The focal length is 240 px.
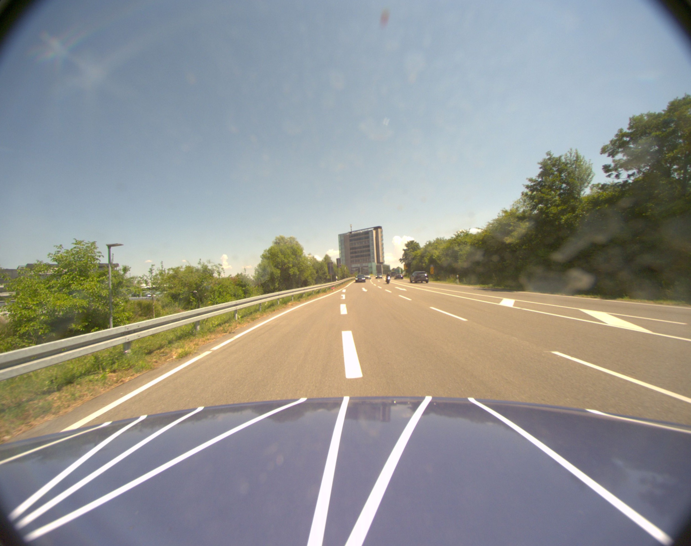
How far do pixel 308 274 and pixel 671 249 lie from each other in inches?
1915

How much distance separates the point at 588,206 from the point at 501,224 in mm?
8947

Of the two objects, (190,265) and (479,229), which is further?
(479,229)

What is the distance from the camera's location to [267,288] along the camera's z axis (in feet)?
122

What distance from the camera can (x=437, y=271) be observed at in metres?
47.8

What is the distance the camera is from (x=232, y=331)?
750cm

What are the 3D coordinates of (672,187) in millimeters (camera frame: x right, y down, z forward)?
(16288, -4418, 12149)

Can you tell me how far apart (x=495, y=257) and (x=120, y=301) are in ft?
105

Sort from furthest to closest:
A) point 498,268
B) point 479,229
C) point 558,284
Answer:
point 479,229
point 498,268
point 558,284

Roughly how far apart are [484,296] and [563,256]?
788 cm

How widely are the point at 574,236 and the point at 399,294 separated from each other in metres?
12.9

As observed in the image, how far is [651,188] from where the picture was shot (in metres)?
13.9

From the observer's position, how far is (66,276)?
11418mm

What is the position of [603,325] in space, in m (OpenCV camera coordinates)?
(7.36, 1.41, 6.95)

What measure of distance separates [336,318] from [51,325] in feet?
43.9

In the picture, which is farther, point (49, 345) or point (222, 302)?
point (222, 302)

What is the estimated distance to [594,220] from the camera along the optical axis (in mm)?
16443

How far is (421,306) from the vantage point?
464 inches

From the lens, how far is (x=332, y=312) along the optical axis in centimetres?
1057

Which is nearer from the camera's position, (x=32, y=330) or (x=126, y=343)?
(x=126, y=343)

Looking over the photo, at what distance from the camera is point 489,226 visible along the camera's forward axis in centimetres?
2777

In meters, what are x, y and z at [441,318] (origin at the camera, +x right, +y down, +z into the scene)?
(3.31, 1.51, 8.51)

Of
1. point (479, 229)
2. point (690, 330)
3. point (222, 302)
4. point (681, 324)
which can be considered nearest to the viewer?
point (690, 330)
